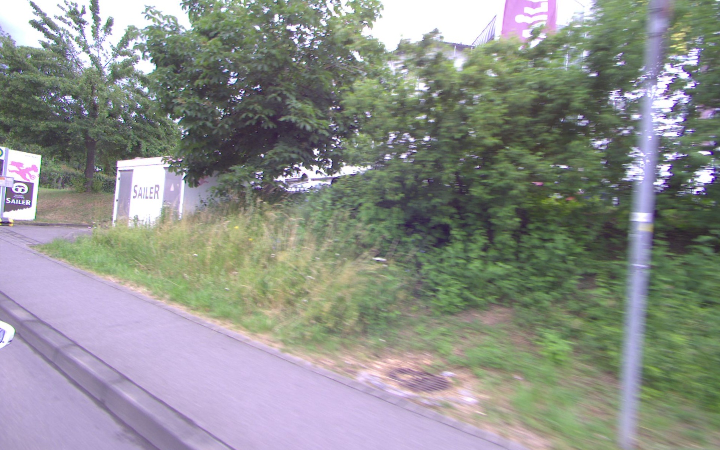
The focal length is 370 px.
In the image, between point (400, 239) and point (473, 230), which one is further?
point (400, 239)

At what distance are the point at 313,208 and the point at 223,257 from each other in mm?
1911

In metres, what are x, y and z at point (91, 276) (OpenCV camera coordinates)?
(-4.50, 0.67, 6.16)

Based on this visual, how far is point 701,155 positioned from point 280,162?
7.07 metres

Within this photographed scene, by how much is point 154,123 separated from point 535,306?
20684 millimetres

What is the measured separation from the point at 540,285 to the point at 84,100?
18601 millimetres

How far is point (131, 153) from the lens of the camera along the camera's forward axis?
1776 centimetres

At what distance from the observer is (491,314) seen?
5.01m

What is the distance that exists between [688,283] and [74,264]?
9589 millimetres

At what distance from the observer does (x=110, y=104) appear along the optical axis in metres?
17.2

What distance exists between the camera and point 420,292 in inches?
218

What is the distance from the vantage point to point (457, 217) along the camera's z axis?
6029mm

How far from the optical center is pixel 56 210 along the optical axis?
15048mm

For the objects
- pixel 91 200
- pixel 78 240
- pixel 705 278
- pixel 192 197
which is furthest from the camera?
pixel 91 200

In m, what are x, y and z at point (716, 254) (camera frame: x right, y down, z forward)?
(4.26, 0.22, 4.43)

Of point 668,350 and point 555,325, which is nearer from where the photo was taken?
point 668,350

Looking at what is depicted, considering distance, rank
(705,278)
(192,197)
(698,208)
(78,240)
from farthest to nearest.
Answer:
(192,197) → (78,240) → (698,208) → (705,278)

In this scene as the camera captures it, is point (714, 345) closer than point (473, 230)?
Yes

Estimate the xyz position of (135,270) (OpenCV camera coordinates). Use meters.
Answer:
(-4.10, 0.62, 6.71)

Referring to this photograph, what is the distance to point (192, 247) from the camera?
7.02 meters

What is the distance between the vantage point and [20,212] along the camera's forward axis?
44.6 feet

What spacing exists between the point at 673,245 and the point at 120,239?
33.6 feet

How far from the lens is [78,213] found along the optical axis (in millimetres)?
15207
